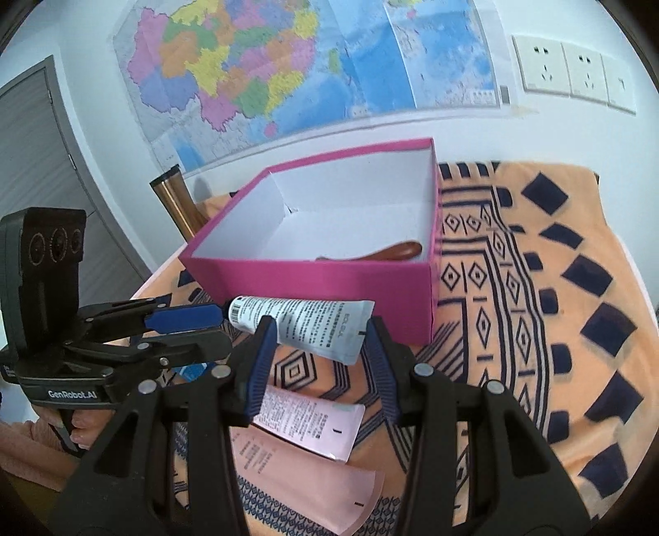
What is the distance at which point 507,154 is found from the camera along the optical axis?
283 millimetres

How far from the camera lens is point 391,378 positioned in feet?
0.246

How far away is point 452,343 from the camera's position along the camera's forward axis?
19.9 cm

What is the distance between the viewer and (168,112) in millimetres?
512

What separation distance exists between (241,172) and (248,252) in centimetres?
25.5

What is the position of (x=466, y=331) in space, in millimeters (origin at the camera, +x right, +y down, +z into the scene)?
(136, 67, 201)

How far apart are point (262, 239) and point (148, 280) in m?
0.343

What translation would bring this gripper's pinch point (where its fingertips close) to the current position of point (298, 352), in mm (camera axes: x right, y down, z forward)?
(-23, 61, 124)

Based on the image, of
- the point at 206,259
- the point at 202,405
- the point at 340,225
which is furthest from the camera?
the point at 340,225

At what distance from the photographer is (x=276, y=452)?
153mm

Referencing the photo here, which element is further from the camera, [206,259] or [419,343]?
[206,259]

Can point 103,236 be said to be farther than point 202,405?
Yes

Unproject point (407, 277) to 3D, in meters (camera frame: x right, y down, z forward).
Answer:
(0.058, 0.012, 0.159)

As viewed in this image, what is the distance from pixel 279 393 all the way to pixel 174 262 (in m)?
0.477

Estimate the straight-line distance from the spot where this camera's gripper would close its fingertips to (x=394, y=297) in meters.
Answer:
0.073

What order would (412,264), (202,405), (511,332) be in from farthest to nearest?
(511,332) → (412,264) → (202,405)

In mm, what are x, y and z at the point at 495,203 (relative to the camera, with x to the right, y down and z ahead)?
(258, -82, 300)

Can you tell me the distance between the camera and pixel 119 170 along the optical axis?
84.8 centimetres

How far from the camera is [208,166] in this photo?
591 millimetres

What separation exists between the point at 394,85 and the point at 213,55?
1.222 ft

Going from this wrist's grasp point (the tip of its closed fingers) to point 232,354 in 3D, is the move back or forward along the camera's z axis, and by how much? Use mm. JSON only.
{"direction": "back", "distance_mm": 43}

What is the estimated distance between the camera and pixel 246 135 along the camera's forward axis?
47.6 centimetres

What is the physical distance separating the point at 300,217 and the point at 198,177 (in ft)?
1.262

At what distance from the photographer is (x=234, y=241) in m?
0.378

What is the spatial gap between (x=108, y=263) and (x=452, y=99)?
1630mm

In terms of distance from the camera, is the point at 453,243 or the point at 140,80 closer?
the point at 453,243

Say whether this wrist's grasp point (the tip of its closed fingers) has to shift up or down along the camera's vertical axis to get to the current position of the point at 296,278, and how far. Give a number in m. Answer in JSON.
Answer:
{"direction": "up", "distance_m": 0.021}
